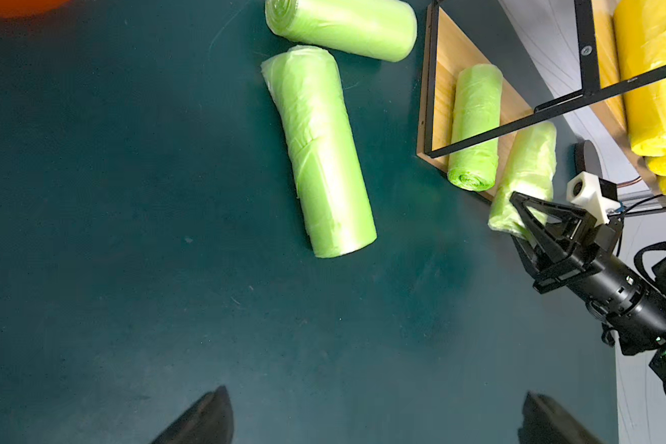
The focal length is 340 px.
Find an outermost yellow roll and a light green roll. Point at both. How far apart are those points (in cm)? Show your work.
Outermost yellow roll: pixel (658, 32), depth ≈ 27.2 cm
Light green roll: pixel (530, 167), depth ≈ 36.8 cm
Offset in the image plane ≈ 10.5 cm
Depth offset = 36.8 − 27.2 = 9.6 cm
Straight-line distance = √(offset in the image plane² + depth offset²) = √(10.5² + 9.6²) = 14.2 cm
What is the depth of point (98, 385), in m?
0.17
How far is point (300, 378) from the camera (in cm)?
24.4
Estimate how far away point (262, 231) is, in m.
0.24
